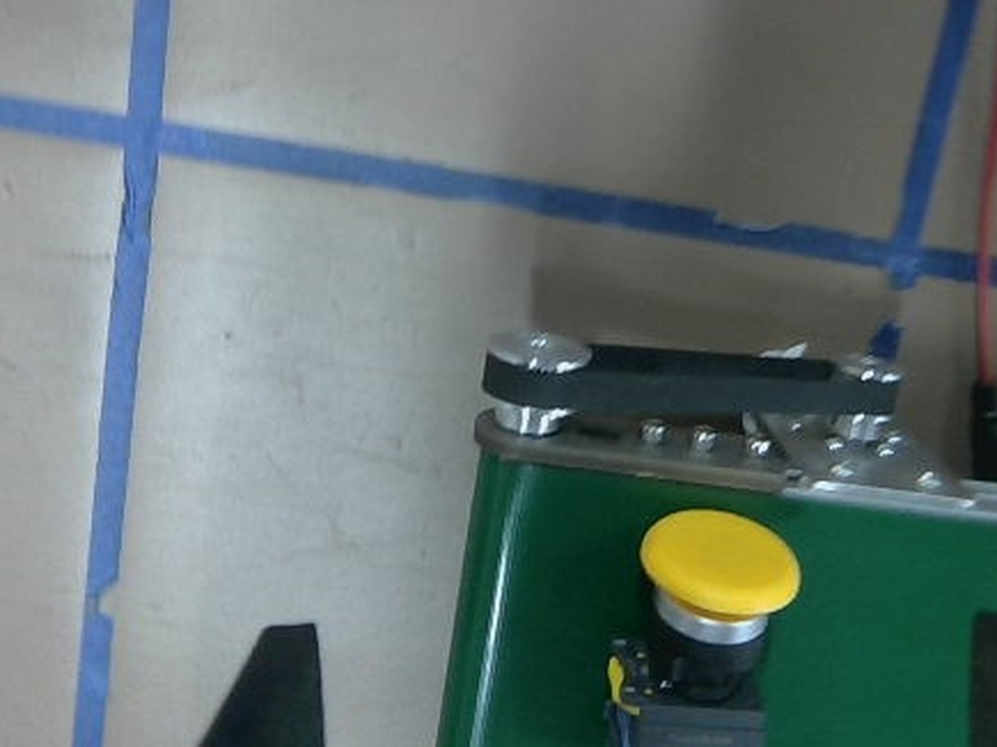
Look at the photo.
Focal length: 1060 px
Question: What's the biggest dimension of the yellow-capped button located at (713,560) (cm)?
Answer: roughly 4.4 centimeters

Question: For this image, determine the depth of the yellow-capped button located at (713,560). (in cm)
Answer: roughly 29.5 centimeters

